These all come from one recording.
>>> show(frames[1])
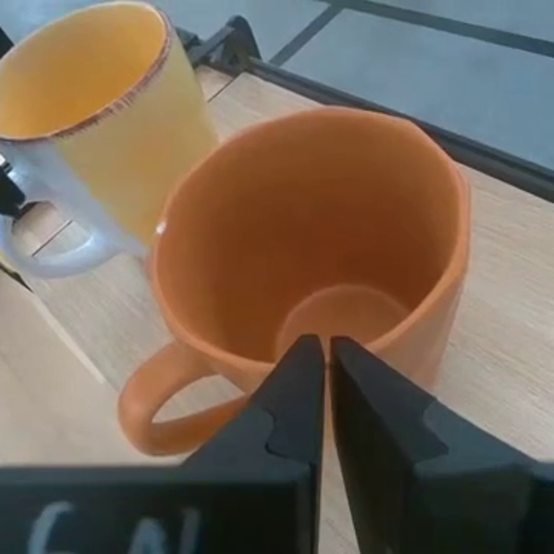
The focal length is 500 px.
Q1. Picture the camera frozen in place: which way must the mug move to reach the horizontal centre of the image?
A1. Right

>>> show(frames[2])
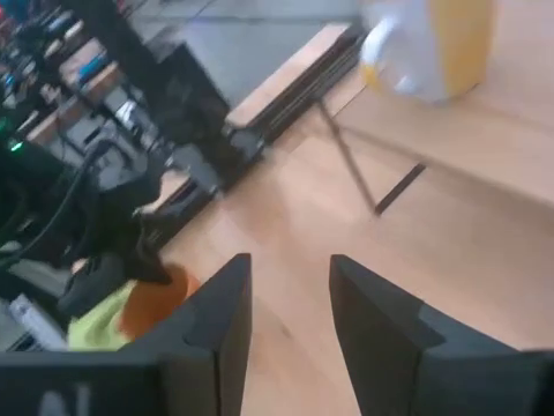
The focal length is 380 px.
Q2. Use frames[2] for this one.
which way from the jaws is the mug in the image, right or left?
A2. Right

